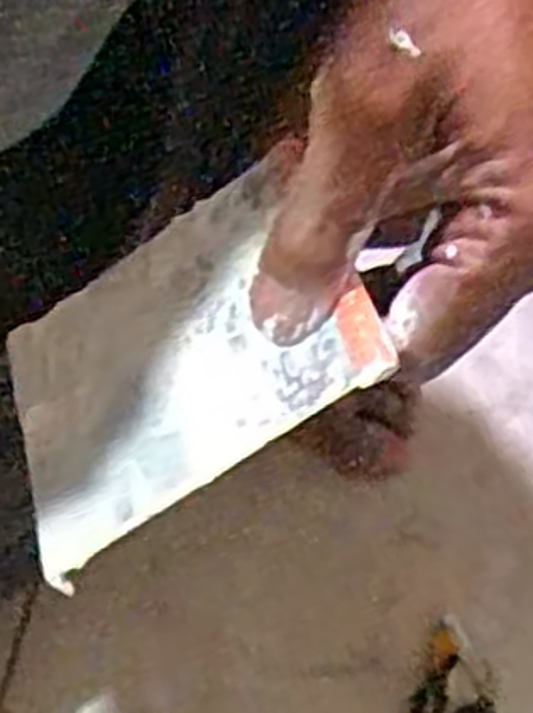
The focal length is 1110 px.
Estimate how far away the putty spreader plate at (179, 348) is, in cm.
28.3
